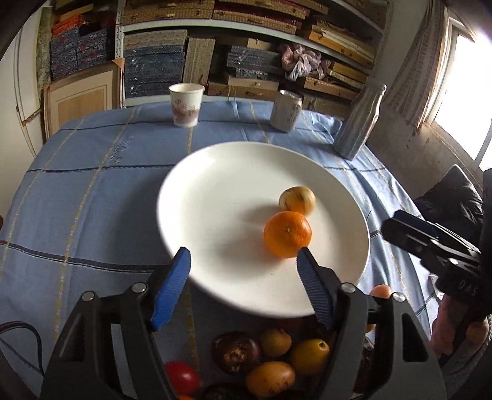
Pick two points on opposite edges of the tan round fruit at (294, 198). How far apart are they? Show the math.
Physical size: about 4.3 cm
Opposite edges: (280, 195), (315, 203)
Size in pixels = sqrt((315 - 280)^2 + (203 - 195)^2) = 36 px
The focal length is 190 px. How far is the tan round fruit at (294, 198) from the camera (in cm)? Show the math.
Depth = focal length * physical size / size in pixels = 190 * 4.3 / 36 = 22.7 cm
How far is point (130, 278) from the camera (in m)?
0.158
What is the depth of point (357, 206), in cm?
23.5
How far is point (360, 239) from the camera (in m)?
0.199
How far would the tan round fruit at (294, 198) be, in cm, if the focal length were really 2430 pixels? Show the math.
Depth = focal length * physical size / size in pixels = 2430 * 4.3 / 36 = 290.2 cm
